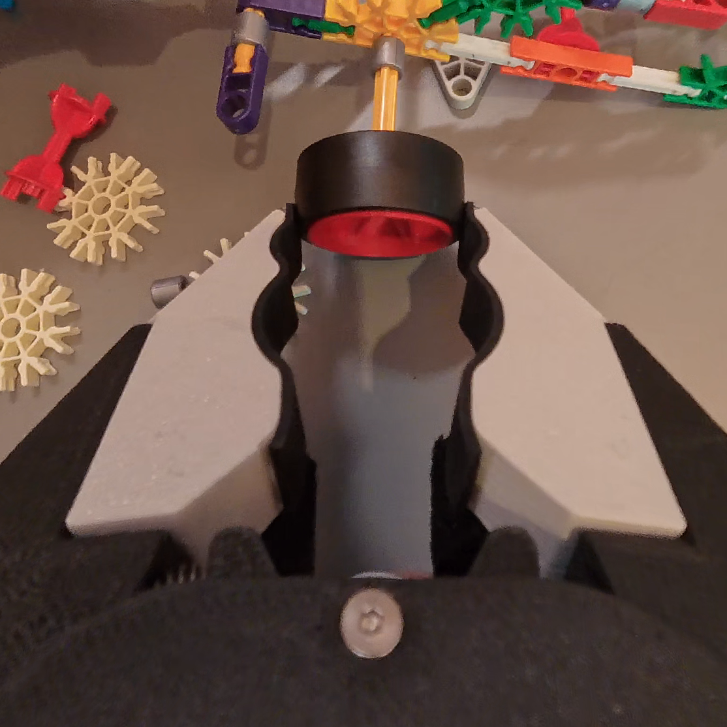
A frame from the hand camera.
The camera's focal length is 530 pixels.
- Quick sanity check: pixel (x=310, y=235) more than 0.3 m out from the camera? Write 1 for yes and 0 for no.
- 0
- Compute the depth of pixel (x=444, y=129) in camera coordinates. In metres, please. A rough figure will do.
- 0.16 m
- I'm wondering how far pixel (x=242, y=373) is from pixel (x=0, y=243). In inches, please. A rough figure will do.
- 6 in
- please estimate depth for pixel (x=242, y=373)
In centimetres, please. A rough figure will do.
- 8 cm
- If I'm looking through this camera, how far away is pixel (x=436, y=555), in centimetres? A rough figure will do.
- 16 cm
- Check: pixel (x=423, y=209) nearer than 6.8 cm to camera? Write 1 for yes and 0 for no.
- 0
